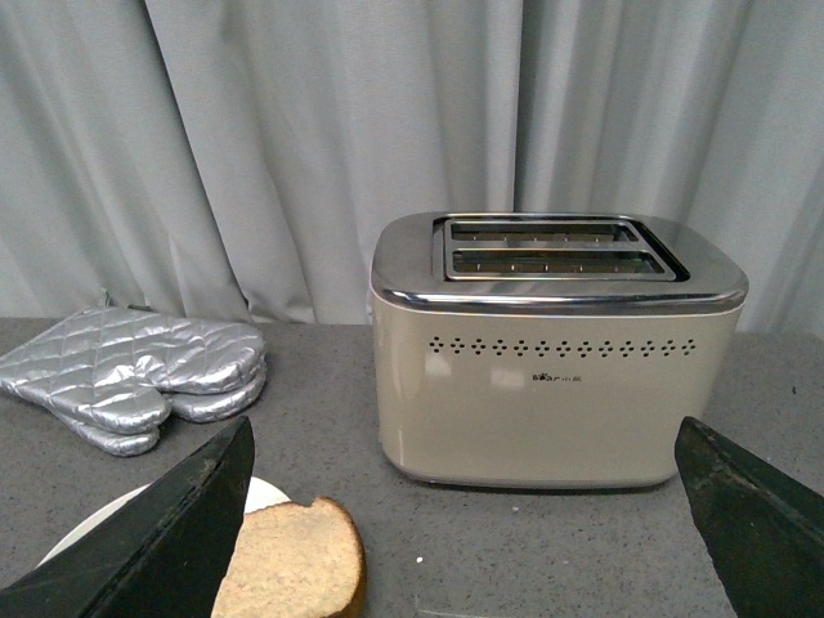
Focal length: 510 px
Input: Imagine wiping the image blank with a sideways stroke beginning at the left border. Does the toaster vanish ahead of the centre point?
Output: No.
Input: In photo terms, if a rope tied to the toaster is pulled leftwards, does the toaster move toward the centre or away from the centre?
Output: Toward the centre.
